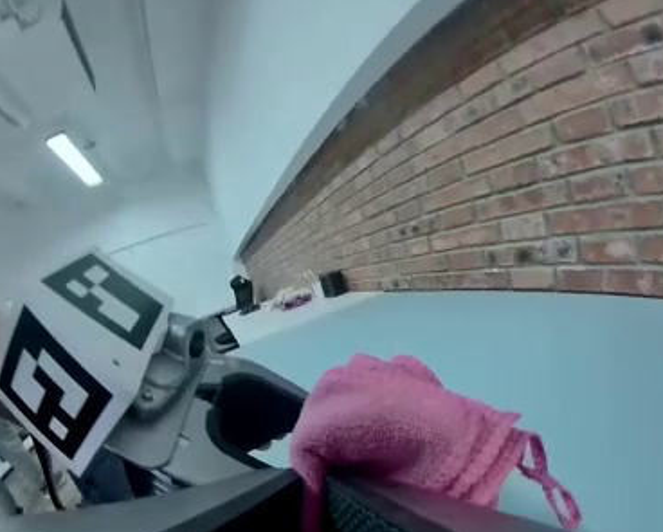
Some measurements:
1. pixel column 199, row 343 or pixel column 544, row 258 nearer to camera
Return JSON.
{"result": "pixel column 199, row 343"}
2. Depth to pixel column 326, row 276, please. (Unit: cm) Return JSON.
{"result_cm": 129.8}
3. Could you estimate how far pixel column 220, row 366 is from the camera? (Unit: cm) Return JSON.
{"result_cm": 16.4}
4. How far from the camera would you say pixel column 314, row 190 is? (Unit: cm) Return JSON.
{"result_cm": 137.9}
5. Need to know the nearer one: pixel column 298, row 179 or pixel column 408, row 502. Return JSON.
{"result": "pixel column 408, row 502"}
